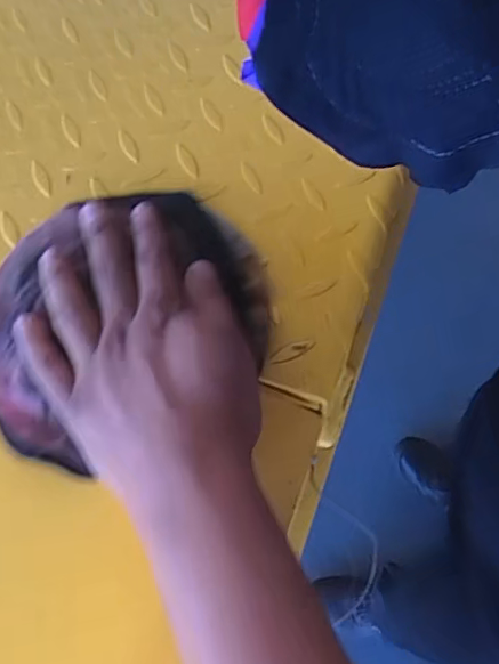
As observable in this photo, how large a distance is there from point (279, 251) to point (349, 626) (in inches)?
45.29

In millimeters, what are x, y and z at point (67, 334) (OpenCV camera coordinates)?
(-95, 1, 352)

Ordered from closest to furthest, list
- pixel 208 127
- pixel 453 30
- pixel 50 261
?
pixel 453 30, pixel 50 261, pixel 208 127

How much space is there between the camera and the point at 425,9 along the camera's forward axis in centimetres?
27.6

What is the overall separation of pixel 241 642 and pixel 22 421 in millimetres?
175

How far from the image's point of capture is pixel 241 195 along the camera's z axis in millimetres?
412

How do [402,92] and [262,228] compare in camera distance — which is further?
[262,228]

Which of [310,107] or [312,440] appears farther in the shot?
[312,440]

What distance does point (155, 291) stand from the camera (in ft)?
1.16

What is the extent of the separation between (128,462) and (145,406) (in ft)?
0.09

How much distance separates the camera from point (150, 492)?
0.29 metres

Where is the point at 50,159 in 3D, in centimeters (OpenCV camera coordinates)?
(-13.0, -11.4, 43.6)

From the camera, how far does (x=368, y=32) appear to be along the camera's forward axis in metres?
0.28

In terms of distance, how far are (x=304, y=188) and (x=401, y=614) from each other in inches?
41.46

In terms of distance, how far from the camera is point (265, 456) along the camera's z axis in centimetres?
35.6

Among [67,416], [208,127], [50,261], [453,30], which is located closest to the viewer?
[453,30]

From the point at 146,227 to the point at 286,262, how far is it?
8.4cm

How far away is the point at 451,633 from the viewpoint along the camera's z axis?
1.19 metres

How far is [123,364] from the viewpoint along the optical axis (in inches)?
13.00

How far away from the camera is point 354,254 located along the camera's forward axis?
1.265 ft

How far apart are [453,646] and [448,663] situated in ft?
0.10

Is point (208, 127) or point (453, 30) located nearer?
point (453, 30)

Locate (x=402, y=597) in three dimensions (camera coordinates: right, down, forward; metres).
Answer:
(0.294, 0.508, 1.233)
